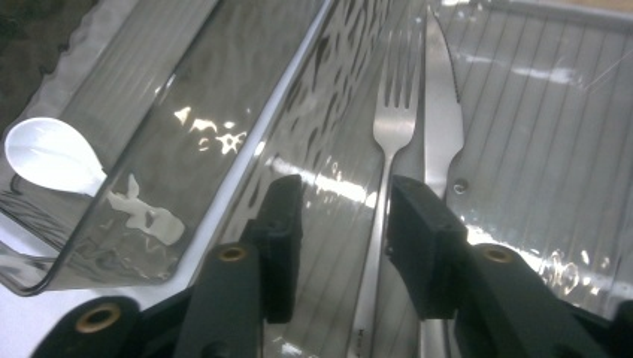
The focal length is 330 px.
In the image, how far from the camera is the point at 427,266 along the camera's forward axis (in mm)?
74

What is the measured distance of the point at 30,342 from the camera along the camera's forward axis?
0.639ft

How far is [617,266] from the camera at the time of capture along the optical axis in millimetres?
149

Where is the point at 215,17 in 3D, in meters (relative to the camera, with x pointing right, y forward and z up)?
(-0.043, 0.140, 0.070)

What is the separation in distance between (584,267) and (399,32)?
164 millimetres

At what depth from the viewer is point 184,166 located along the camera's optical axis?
6.29 inches

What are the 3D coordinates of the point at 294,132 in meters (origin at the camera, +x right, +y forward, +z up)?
(-0.009, 0.137, 0.020)

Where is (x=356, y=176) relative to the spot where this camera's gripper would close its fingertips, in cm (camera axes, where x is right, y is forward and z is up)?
(1.4, 7.2, 0.8)

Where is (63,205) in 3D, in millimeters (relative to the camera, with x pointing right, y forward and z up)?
(-170, 217, -18)

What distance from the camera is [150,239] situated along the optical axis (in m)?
0.158

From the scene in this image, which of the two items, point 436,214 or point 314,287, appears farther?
point 314,287

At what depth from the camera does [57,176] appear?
0.205 metres

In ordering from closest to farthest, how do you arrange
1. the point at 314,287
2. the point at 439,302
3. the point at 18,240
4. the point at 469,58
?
the point at 439,302
the point at 314,287
the point at 469,58
the point at 18,240

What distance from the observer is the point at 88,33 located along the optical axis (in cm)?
23.7

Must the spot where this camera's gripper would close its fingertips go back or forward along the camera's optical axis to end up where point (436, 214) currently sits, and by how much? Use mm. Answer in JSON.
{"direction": "back", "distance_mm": 34}

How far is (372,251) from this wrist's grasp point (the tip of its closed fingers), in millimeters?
69

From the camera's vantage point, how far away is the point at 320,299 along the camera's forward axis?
169 millimetres

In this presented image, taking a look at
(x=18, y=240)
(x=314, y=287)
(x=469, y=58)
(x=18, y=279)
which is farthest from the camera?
(x=18, y=240)

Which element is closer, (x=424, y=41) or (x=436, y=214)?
(x=436, y=214)

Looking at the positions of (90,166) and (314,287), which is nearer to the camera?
(314,287)

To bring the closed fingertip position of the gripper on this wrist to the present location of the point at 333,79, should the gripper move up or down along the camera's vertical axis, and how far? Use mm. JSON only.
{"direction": "up", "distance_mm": 55}

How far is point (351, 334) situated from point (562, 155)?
5.62 inches

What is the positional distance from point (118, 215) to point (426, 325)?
0.145 meters

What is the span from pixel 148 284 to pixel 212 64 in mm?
119

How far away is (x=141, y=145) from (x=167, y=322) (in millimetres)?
90

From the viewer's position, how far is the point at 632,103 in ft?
0.555
